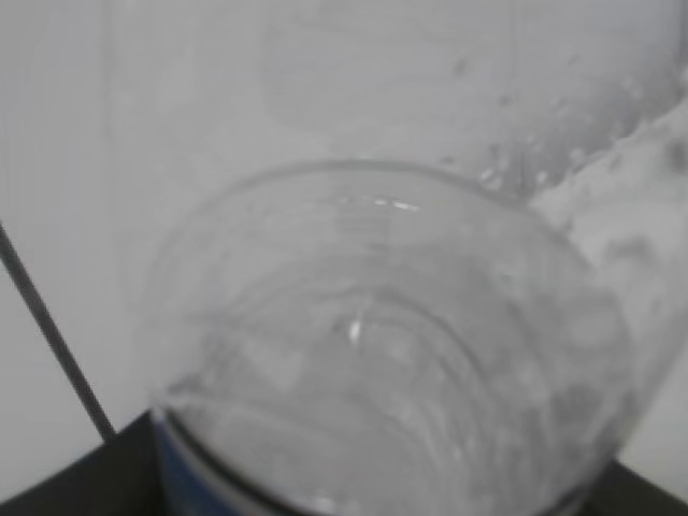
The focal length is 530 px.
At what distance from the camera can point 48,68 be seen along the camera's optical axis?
235 millimetres

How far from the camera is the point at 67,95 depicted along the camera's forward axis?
0.240 m

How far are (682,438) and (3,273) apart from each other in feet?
0.968

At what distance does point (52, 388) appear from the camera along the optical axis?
0.867 ft

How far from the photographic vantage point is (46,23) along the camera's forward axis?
9.10 inches

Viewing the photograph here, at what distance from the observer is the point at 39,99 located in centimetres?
23.6

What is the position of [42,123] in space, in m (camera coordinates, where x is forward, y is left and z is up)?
(0.238, 0.135, 0.052)

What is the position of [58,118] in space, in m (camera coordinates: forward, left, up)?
(0.240, 0.128, 0.055)

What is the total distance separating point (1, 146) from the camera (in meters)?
0.233

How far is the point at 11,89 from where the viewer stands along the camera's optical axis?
0.230 m

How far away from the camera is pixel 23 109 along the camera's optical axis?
23.4 cm

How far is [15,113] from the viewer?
233 mm

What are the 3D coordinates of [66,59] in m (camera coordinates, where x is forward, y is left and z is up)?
(0.237, 0.124, 0.080)
